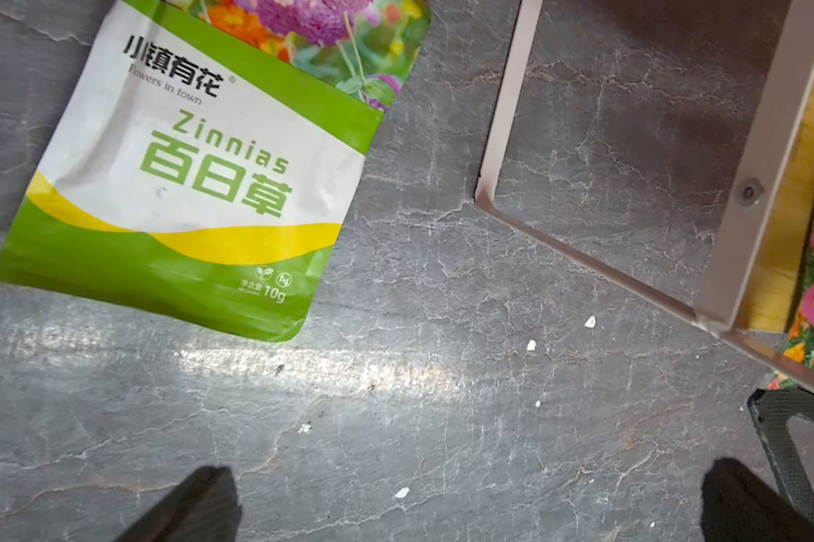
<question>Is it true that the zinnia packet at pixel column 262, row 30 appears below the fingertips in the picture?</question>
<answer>no</answer>
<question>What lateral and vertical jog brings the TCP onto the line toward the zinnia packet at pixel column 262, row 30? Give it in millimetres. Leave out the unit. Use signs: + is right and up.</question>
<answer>(-85, 59)</answer>
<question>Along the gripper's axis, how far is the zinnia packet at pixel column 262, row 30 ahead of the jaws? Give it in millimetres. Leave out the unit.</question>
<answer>150</answer>
